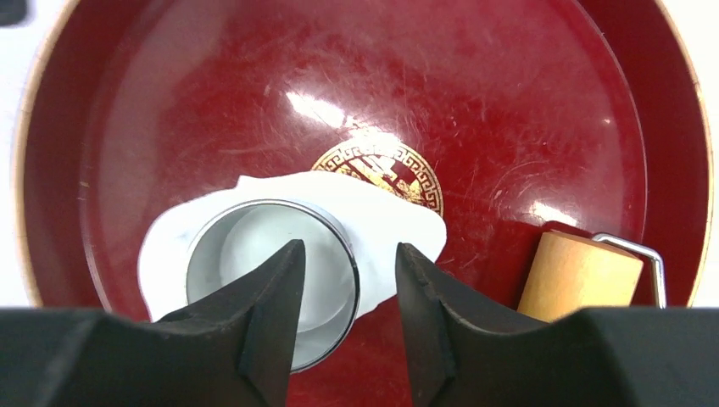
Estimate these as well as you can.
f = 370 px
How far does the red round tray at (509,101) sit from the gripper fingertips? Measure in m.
~0.111 m
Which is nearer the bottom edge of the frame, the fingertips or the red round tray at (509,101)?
the fingertips
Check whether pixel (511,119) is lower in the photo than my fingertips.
no
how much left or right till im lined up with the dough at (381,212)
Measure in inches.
0.6 in to the right
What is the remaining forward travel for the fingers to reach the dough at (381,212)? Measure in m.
~0.032 m
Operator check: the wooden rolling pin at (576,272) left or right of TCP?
right
